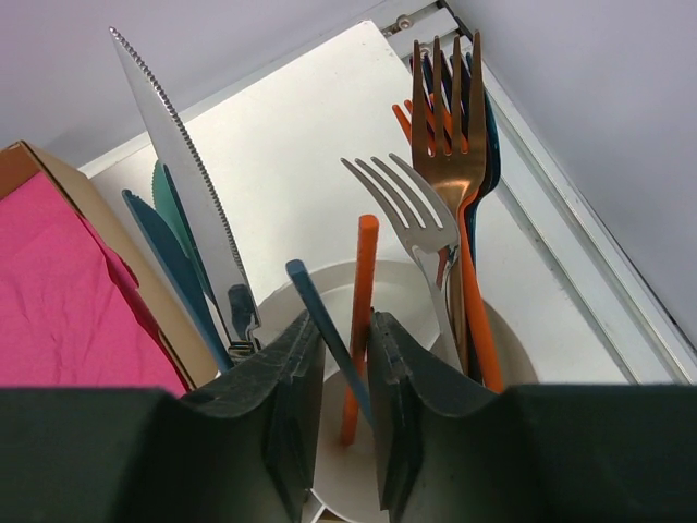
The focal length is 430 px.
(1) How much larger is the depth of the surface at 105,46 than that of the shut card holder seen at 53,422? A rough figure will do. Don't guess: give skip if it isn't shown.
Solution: skip
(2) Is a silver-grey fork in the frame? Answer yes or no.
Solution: yes
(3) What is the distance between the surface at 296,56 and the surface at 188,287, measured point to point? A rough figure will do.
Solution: ~24 cm
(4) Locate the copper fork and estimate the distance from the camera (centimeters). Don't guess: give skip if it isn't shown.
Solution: 449,169, 16 cm
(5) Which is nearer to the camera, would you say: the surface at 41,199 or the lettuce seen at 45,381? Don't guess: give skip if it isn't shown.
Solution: skip
